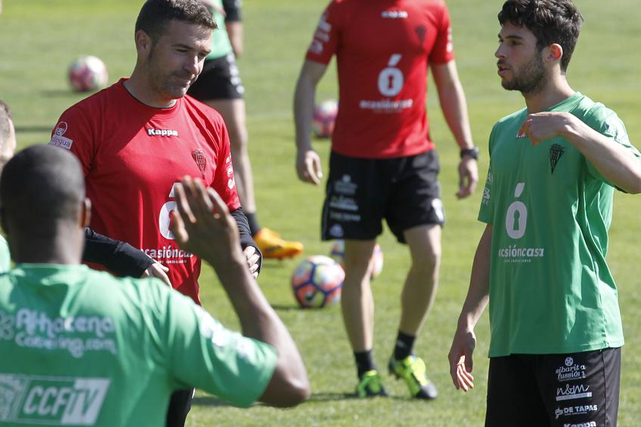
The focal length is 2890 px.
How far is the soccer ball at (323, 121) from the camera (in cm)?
2901.6
